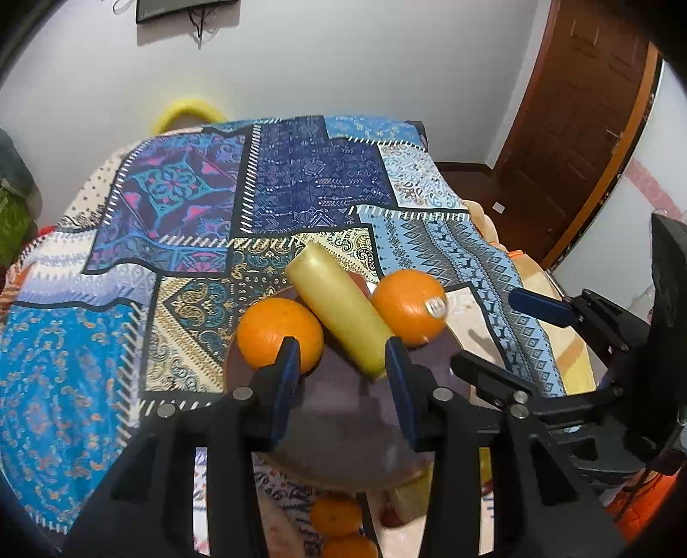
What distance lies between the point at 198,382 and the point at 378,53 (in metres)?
1.38

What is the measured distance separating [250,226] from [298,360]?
225 millimetres

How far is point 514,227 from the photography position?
4.857ft

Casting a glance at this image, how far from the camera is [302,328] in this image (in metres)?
0.18

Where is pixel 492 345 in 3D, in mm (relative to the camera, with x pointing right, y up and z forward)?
(150, -69, 232)

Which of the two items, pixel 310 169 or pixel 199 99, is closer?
pixel 310 169

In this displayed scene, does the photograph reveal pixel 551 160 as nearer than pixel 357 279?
No

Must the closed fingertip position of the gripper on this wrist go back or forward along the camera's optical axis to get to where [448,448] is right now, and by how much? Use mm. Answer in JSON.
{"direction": "back", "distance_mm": 78}

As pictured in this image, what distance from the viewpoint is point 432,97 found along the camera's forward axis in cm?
119.9

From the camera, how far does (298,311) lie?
0.609ft

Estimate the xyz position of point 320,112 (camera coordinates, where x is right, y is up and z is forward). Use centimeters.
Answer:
(-11.5, 77.9, 107.0)

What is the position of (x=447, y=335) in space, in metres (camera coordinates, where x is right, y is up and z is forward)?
(0.095, -0.053, 0.226)

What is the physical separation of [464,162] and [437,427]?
7.041ft

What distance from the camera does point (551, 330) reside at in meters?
0.25

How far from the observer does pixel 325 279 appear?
185 millimetres

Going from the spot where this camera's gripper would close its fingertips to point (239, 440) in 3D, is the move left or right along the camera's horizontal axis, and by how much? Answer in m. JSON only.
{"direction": "left", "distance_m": 0.028}

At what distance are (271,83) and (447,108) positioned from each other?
1060 millimetres

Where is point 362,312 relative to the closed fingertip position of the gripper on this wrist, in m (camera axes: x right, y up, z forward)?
(0.013, 0.010, 0.054)

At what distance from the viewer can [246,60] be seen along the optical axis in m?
0.74

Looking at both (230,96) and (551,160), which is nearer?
(230,96)

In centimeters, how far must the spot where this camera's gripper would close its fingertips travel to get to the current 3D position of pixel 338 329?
5.4

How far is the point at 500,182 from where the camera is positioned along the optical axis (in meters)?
1.76

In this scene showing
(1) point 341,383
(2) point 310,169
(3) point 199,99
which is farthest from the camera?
(3) point 199,99

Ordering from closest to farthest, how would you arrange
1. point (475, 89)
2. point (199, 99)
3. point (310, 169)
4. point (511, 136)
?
1. point (310, 169)
2. point (199, 99)
3. point (475, 89)
4. point (511, 136)

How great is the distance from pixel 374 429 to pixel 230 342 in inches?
5.01

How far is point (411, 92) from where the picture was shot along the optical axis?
1.14m

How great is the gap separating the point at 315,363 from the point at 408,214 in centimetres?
24.9
